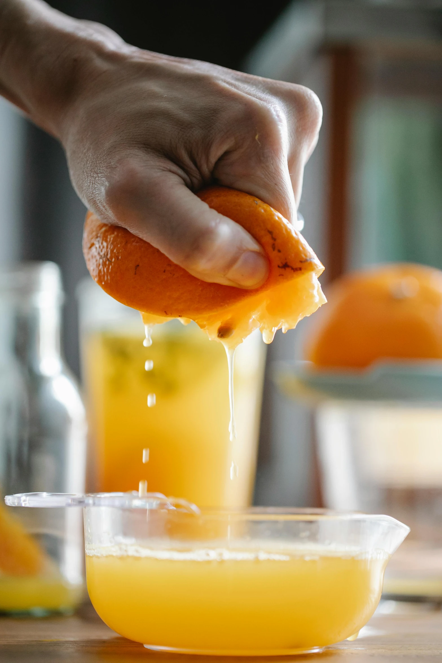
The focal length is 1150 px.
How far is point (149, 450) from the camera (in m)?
0.643
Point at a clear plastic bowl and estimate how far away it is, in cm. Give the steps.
Position in the image: (231, 573)
Edge pixels: (6, 500), (380, 586)
Span in pixels = sqrt((380 - 6)^2 + (586 - 500)^2) = 384 px
Actual span: about 14.6 cm
Distance from the camera = focal length * actual span / span in pixels = 1150 * 14.6 / 384 = 43.7 cm
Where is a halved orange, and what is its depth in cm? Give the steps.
Position in the image: (204, 298)
Edge pixels: (87, 264), (317, 281)
Span in pixels = sqrt((317 - 87)^2 + (281 - 264)^2) = 231 px
Actual span: about 8.3 cm
Distance from the camera = focal length * actual span / span in pixels = 1150 * 8.3 / 231 = 41.3 cm
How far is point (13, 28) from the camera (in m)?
0.479
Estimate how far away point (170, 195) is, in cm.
39.1
